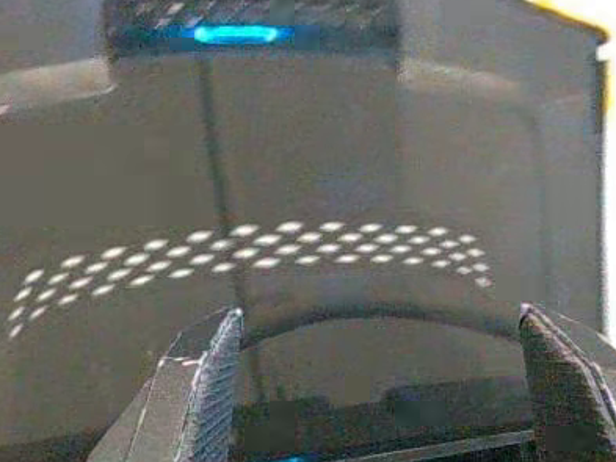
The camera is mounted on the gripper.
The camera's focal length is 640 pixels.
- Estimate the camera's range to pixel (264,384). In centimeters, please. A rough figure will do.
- approximately 36 centimetres
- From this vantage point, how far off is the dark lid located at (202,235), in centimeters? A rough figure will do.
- approximately 34 centimetres
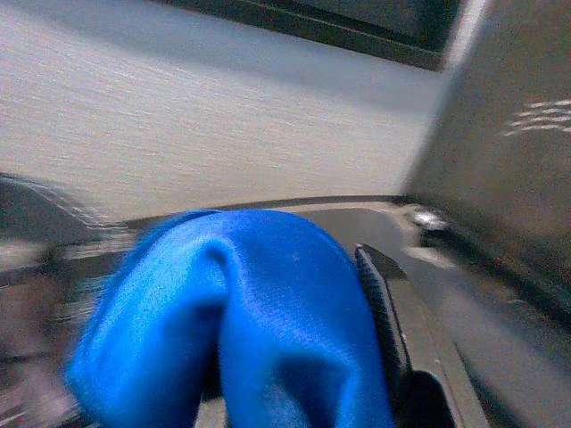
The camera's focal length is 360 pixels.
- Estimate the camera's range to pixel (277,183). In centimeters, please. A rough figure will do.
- approximately 51 centimetres
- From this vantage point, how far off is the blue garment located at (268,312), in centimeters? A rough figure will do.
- approximately 6 centimetres
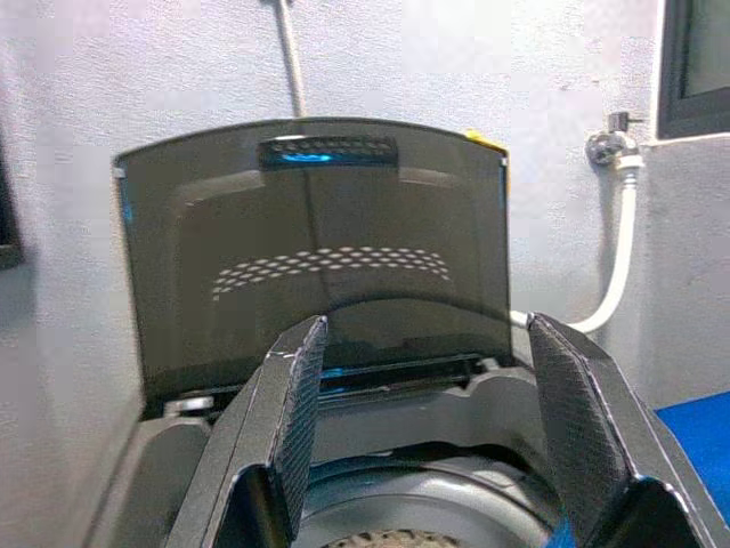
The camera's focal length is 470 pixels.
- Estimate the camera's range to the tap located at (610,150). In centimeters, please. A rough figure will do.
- approximately 74 centimetres
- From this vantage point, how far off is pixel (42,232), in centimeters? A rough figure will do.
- approximately 57 centimetres
